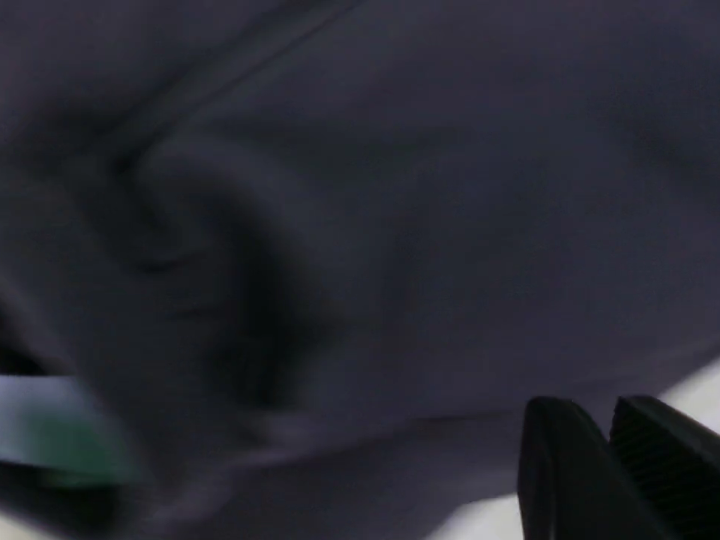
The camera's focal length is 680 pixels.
Input: From the camera's point of view, is point 709,256 or point 33,76 farther away?
Output: point 709,256
Input: Kindly provide the distance between point 33,76 and the shirt seen at 453,187.
Output: approximately 117mm
Input: Estimate the camera's range to the shirt seen at 453,187.
Output: approximately 205mm
Input: Depth to point 289,157, please.
Output: approximately 181mm
Input: What's the distance to point 348,163 from the camera position?
Output: approximately 190mm
Input: Which one is closer up, point 426,199 or point 589,426?
Output: point 589,426
